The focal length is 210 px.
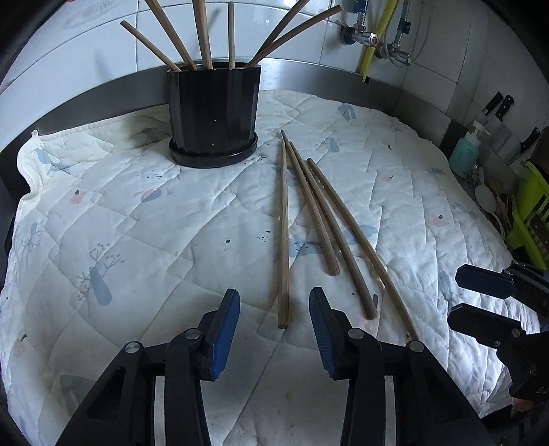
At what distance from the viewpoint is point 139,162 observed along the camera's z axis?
0.699 feet

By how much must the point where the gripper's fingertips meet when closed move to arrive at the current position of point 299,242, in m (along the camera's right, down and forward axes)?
(0.019, -0.032, 0.036)

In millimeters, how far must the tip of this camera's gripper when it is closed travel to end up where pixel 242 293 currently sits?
21

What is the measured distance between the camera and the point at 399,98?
43.0cm

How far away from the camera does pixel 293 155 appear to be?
245mm

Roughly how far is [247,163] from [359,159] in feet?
0.529

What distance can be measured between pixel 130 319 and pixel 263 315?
0.090 m

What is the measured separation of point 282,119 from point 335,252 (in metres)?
0.262

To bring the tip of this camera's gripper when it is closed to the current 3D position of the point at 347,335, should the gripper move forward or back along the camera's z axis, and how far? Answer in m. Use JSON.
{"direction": "back", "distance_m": 0.058}

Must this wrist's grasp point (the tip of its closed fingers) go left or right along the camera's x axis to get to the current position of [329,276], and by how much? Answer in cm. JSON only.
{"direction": "right", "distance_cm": 4.0}

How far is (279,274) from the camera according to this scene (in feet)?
0.477

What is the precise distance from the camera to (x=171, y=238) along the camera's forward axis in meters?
0.153

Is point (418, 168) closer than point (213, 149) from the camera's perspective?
No

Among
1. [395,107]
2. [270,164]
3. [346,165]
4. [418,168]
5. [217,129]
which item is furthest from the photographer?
[395,107]

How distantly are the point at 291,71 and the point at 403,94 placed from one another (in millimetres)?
388

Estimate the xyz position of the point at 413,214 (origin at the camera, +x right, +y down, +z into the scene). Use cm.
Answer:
(16.4, -2.8, 21.1)

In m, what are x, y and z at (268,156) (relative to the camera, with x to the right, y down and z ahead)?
(-0.007, -0.098, 0.243)

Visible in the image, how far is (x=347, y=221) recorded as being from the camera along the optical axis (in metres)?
0.186

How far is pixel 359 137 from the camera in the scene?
1.080 ft

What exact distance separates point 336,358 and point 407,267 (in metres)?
0.137

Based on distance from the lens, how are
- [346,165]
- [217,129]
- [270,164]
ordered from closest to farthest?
[217,129] → [270,164] → [346,165]

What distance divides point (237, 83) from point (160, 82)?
0.152 metres

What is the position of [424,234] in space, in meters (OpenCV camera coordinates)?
(0.167, -0.004, 0.192)

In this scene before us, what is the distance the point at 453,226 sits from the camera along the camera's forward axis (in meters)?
0.211

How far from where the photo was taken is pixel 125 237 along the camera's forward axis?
0.147 metres

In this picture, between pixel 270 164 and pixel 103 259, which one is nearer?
pixel 103 259
